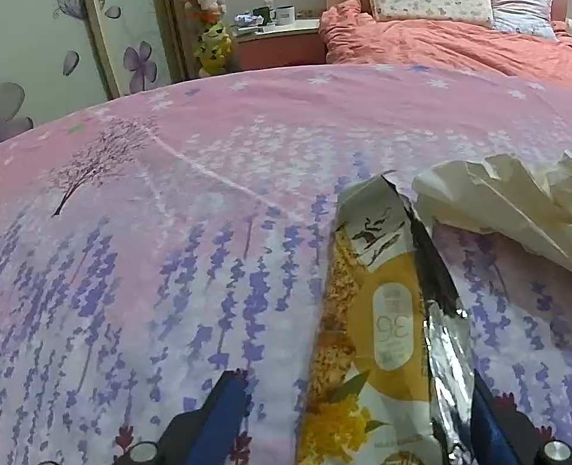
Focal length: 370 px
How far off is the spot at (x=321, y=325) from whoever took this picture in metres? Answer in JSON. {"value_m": 0.124}
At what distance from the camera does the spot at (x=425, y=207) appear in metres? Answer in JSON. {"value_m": 0.165}
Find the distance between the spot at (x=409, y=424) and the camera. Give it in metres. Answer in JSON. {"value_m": 0.081}
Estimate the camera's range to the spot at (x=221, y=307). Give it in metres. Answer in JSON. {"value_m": 0.148}
